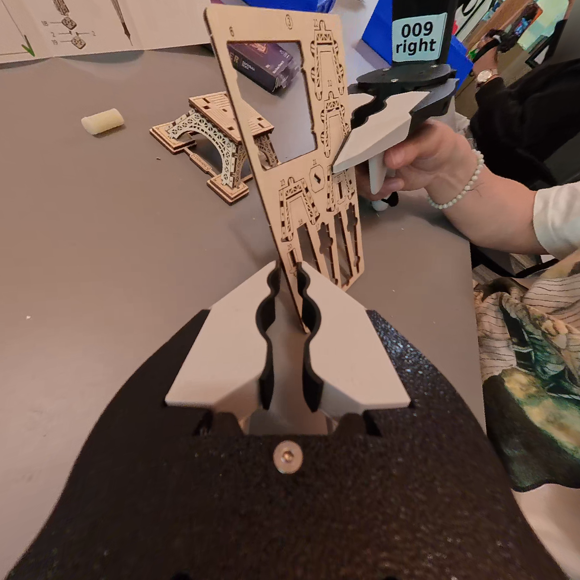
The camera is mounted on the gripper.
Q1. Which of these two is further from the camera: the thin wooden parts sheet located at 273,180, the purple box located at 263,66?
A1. the purple box

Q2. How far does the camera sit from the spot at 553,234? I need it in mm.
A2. roughly 326 mm

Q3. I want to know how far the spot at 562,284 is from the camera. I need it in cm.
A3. roughly 29.0 cm

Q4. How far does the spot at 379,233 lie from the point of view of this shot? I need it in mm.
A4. roughly 274 mm

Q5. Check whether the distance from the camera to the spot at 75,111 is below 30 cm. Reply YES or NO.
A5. YES

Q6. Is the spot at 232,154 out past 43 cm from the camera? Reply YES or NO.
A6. NO

